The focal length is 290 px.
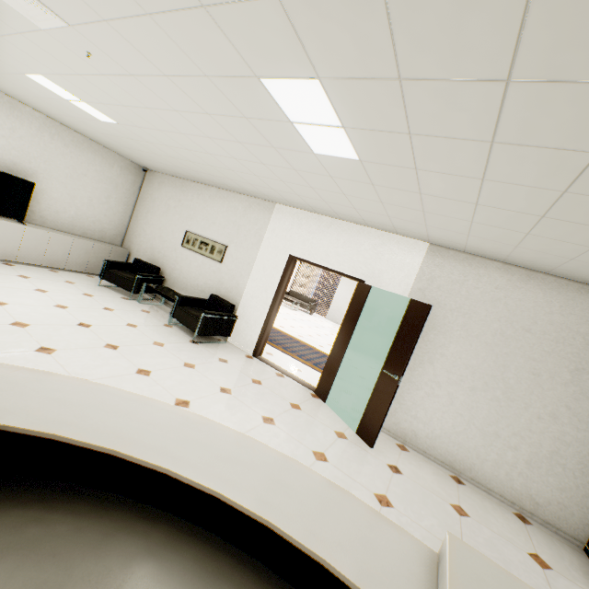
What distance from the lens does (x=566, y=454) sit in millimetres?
3629

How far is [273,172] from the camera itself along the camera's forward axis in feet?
13.1

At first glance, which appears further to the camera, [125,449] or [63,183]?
[63,183]

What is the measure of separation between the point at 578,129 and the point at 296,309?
13.9 meters

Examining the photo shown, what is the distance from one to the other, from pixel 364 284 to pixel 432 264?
1051mm

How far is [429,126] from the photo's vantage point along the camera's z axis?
6.09 feet

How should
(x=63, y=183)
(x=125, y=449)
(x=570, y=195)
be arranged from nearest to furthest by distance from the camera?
(x=125, y=449) → (x=570, y=195) → (x=63, y=183)

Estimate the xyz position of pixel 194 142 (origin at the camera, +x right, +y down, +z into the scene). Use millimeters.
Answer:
(-1352, -2062, 3986)

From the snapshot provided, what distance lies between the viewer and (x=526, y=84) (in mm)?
1320

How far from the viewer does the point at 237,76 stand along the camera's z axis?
210 cm

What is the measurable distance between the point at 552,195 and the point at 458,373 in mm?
2860

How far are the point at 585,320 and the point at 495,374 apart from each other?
48.0 inches

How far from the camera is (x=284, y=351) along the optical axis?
6.97 metres

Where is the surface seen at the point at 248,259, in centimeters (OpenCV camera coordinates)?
(-97, -74, 613)

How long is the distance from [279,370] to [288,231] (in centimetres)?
268

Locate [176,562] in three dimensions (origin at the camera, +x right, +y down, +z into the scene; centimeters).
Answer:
(-42, 95, 105)

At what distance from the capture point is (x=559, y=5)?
0.99 meters

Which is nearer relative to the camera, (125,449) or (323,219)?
(125,449)

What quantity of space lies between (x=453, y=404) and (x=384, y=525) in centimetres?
380

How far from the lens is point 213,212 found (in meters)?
6.71

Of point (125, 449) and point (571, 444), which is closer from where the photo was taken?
point (125, 449)

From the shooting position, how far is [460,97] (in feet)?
5.03

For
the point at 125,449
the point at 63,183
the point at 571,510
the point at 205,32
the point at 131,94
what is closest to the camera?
the point at 125,449
